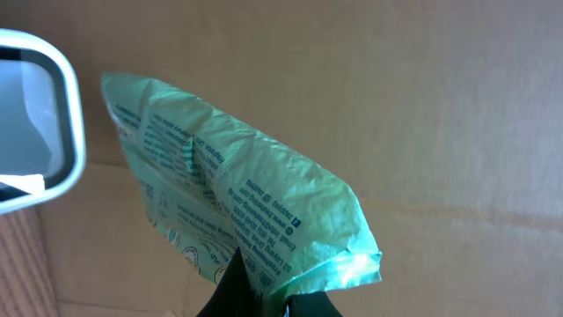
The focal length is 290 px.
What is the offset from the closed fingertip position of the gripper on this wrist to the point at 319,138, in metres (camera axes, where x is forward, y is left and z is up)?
(0.115, -0.030, 0.048)

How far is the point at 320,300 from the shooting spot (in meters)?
0.062

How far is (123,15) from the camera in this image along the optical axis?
0.205 m

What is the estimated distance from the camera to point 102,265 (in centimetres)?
26.5

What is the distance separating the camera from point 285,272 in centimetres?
6.7

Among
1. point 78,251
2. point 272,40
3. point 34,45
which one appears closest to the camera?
point 34,45

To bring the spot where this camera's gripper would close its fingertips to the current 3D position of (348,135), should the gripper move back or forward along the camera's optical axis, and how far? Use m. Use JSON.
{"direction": "forward", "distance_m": 0.111}

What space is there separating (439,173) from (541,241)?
0.315ft

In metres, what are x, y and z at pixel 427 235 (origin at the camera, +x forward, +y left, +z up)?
(0.221, -0.116, -0.061)

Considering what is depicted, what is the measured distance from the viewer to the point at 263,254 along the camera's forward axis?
0.234 ft

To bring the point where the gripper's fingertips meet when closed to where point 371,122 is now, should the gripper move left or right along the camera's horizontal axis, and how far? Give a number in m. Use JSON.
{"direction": "right", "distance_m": 0.066}

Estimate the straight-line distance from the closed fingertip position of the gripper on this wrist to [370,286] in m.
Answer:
0.178

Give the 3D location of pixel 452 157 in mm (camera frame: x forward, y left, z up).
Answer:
(203, -125, 0)

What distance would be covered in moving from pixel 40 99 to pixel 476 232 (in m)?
0.296

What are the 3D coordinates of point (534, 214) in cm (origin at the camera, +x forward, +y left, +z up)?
(20.9, -18.9, -4.2)

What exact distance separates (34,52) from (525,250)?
340mm

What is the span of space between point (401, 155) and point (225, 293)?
0.585 ft

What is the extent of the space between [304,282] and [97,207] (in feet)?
0.807

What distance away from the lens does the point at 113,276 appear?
268 mm

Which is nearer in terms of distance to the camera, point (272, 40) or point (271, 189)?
point (271, 189)

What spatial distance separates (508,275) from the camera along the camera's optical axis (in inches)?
8.83

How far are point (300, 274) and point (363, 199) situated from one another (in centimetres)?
16.2

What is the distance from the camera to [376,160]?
0.209 meters

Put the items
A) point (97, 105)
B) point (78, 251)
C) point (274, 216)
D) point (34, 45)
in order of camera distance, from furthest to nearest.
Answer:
point (78, 251), point (97, 105), point (34, 45), point (274, 216)

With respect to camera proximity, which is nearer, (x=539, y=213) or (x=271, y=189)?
(x=271, y=189)

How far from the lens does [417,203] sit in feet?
0.703

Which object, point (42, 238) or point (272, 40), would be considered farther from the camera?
point (42, 238)
